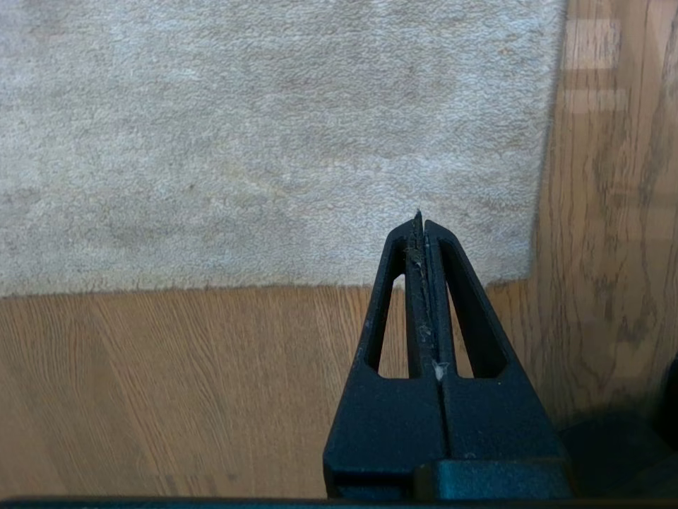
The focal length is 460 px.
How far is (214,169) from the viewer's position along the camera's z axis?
17.98 inches

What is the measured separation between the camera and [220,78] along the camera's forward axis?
0.42 metres

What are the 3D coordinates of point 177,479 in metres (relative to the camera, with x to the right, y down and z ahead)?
(-0.226, 0.318, 0.653)

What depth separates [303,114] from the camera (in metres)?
0.43

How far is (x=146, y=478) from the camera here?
66.1 cm

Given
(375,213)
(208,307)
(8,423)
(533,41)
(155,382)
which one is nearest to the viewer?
(533,41)

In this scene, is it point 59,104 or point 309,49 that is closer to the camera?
point 309,49

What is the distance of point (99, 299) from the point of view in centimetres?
54.7

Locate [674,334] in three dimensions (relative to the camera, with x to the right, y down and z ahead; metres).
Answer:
(0.379, 0.091, 0.476)

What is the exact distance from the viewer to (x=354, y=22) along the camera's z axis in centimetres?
39.3

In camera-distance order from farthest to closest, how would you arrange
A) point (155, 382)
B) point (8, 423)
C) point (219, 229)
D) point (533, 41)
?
point (8, 423), point (155, 382), point (219, 229), point (533, 41)

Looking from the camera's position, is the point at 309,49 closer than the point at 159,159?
Yes

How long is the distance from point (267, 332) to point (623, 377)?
0.42 m

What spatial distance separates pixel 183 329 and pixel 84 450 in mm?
278

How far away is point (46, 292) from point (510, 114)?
536 millimetres

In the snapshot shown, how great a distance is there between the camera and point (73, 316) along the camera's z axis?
0.57m

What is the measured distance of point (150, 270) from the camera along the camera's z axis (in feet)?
1.68

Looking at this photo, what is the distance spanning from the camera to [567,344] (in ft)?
1.63

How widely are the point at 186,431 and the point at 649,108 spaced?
65.0 cm

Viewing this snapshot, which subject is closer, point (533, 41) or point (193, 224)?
point (533, 41)

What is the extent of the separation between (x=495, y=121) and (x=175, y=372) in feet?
1.53

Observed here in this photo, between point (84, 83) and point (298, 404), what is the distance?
41.2 cm

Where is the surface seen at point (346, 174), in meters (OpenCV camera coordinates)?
(0.008, -0.076, 0.441)
